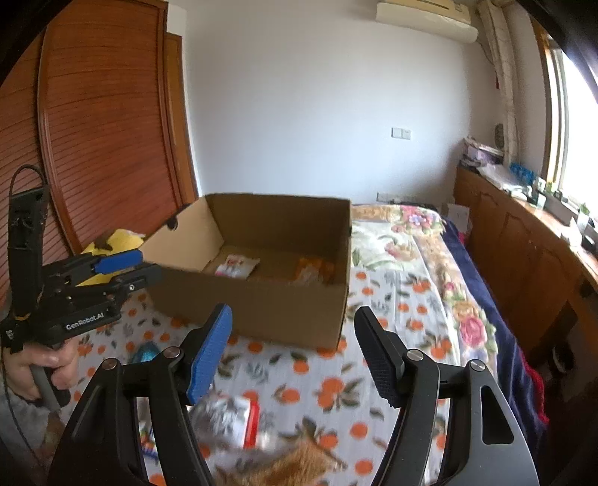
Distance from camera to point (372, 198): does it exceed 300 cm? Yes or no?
No.
